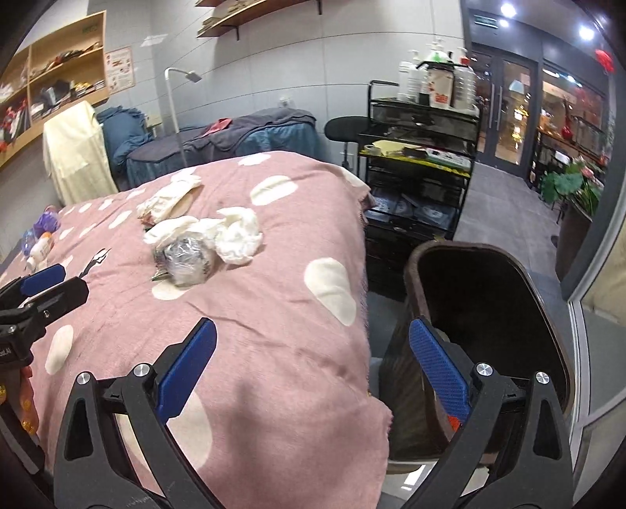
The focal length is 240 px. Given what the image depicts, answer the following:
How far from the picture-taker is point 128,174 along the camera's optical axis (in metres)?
1.563

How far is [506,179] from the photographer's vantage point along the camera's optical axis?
267.1cm

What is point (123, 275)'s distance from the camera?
251mm

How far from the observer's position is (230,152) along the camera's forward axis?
84.6cm

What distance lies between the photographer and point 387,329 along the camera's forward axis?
951 mm

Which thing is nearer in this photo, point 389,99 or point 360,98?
point 389,99

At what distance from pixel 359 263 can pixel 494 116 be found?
4265 millimetres

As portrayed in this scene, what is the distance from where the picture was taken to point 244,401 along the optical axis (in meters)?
0.115

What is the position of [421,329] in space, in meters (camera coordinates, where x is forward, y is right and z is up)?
(0.097, 0.049, -0.034)

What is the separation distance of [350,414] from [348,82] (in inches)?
53.32

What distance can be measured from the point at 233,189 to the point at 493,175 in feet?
12.513

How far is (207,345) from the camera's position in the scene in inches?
3.88

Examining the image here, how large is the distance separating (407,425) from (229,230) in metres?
0.318

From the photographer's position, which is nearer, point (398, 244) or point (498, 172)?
point (398, 244)

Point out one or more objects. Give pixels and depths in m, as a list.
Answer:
- bin (415,274): 0.274 m

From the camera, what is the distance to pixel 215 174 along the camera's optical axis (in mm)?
440

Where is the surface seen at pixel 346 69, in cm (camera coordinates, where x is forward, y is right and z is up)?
(98.1, 16.8, 96.1)

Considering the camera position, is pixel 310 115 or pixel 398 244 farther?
pixel 310 115
